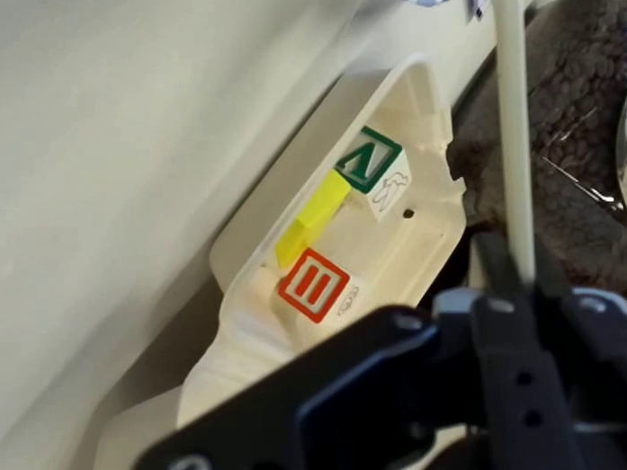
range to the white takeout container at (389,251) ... 18 inches
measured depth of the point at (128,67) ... 8 inches
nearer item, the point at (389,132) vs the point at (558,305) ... the point at (558,305)
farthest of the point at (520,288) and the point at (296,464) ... the point at (520,288)
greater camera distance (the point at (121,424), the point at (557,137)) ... the point at (557,137)
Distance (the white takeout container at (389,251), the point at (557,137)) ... 5 inches
